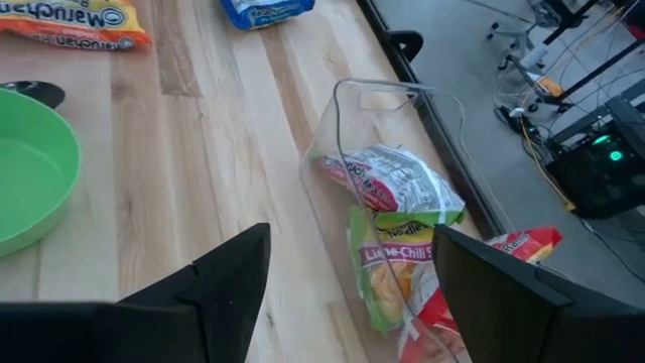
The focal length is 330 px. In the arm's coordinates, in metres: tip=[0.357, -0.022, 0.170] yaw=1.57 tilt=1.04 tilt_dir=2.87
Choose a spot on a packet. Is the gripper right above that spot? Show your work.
Packet: pixel (86, 24)
Going straight down, the gripper lands at: (236, 338)
Error right in the image ≈ -0.187 m
Error up in the image ≈ 0.251 m
Image right, in the arm's axes = (cos(yaw), sin(yaw)) = (cos(1.57), sin(1.57)) = (0.001, 1.000)
Image up, in the arm's axes = (-sin(yaw), cos(yaw)) = (-1.000, 0.001)
Move = error right × image right + error up × image up = -0.187 × (0.001, 1.000) + 0.251 × (-1.000, 0.001) = (-0.251, -0.187) m
Target = tip + move = (0.357, -0.022) + (-0.251, -0.187) = (0.106, -0.209) m
Distance to move = √((-0.251)² + (-0.187)²) = 0.313 m
Lined up (within 0.02 m)? 0.313 ≥ 0.02, so no
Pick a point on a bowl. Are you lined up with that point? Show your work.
Bowl: pixel (38, 141)
Going straight down, the gripper lands at: (236, 338)
Error right in the image ≈ -0.171 m
Error up in the image ≈ 0.119 m
Image right, in the arm's axes = (cos(yaw), sin(yaw)) = (cos(1.57), sin(1.57)) = (0.001, 1.000)
Image up, in the arm's axes = (-sin(yaw), cos(yaw)) = (-1.000, 0.001)
Move = error right × image right + error up × image up = -0.171 × (0.001, 1.000) + 0.119 × (-1.000, 0.001) = (-0.119, -0.171) m
Target = tip + move = (0.357, -0.022) + (-0.119, -0.171) = (0.238, -0.193) m
Distance to move = √((-0.119)² + (-0.171)²) = 0.208 m
Lined up (within 0.02 m)? 0.208 ≥ 0.02, so no
